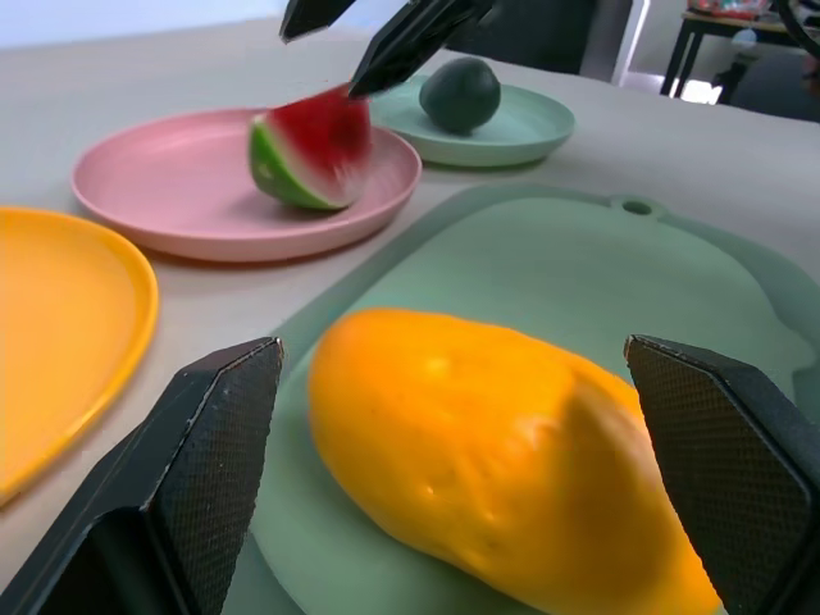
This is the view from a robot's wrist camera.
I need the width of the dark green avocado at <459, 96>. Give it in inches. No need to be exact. ~2in
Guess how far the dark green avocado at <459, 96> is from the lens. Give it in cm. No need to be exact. ~37cm
